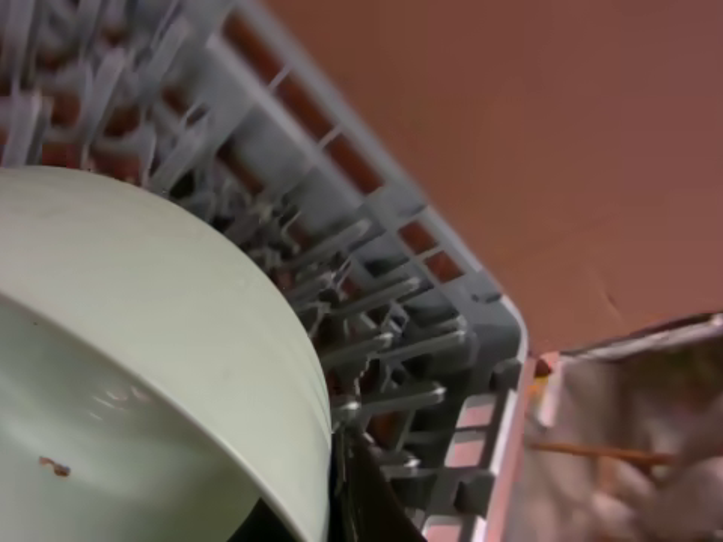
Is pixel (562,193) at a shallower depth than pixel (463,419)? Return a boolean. False
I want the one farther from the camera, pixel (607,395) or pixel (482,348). Pixel (607,395).
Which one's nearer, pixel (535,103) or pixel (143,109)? Pixel (143,109).
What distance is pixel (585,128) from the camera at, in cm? 38.3 cm.
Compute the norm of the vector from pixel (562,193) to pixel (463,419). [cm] 20.8 cm.
